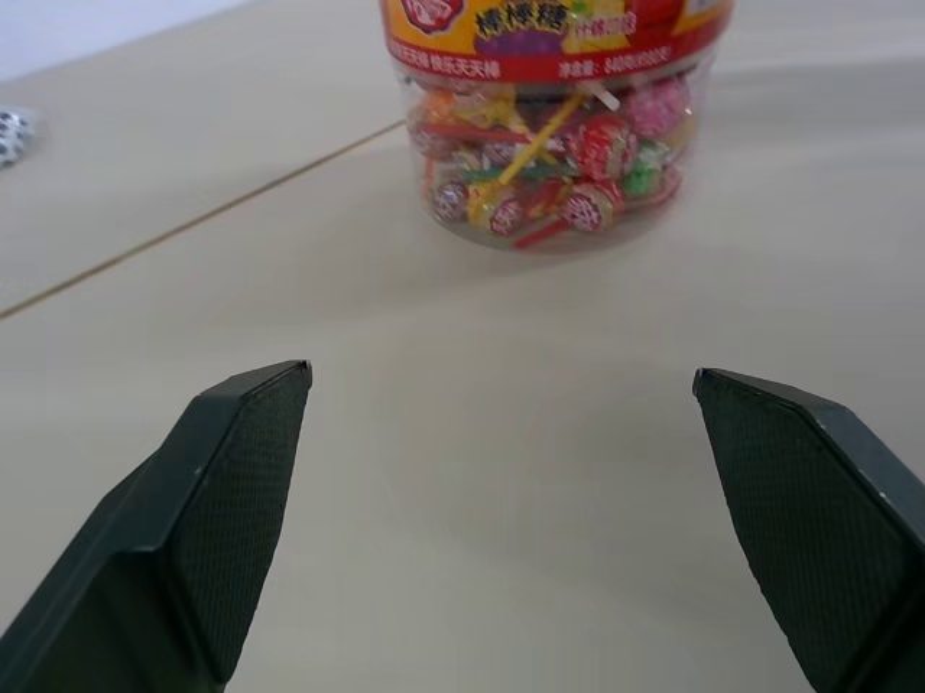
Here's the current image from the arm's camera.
Input: the lollipop near (x=604, y=145), width
In centimetres, please.
Output: 2.3
Input: what depth is the lollipop near (x=604, y=145) at
In centimetres, please.
Output: 21.8
